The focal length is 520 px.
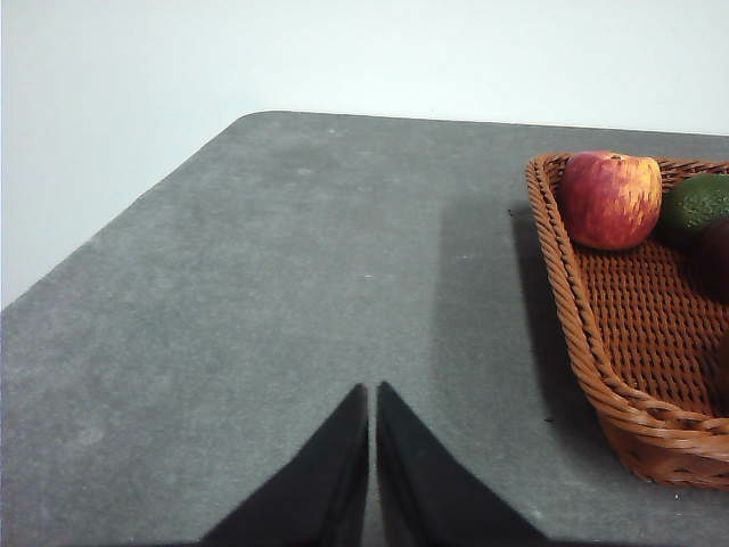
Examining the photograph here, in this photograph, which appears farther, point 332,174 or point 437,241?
point 332,174

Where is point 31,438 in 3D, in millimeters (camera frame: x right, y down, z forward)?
(-165, 79, 251)

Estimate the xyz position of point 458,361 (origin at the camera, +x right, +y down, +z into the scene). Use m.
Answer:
(0.050, 0.051, 0.301)

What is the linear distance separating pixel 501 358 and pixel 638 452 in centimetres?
9.3

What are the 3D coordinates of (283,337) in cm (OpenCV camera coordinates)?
(-5.5, 3.9, 31.6)

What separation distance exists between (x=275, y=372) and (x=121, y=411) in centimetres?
7.9

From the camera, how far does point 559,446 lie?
25.2 centimetres

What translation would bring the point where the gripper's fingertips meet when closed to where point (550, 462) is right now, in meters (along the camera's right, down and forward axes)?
(0.082, 0.059, 0.121)

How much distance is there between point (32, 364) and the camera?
0.294 m

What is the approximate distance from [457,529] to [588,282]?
1.053 feet

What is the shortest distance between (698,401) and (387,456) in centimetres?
23.9

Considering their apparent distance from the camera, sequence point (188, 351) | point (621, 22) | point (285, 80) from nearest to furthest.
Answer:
point (188, 351), point (621, 22), point (285, 80)

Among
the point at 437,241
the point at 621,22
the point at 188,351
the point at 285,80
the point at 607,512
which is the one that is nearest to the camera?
the point at 607,512

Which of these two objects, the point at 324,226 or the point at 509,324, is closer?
the point at 509,324

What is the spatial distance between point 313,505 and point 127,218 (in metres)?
0.430

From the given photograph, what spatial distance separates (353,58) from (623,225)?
44.3 cm

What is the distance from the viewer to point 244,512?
2.90 inches

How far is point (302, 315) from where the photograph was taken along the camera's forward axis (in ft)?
1.102

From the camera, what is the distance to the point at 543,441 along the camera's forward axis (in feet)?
0.835

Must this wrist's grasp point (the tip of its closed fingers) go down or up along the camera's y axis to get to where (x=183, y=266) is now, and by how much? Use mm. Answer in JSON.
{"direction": "up", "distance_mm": 36}

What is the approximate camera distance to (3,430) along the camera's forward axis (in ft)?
0.835

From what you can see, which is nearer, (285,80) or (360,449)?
(360,449)

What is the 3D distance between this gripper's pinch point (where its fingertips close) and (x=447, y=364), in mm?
183

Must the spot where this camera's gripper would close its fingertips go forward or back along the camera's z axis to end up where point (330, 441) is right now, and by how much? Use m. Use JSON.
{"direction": "back", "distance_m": 0.030}

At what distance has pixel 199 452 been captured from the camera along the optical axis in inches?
9.66

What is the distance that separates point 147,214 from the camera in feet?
1.477

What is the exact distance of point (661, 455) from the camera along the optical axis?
0.212m
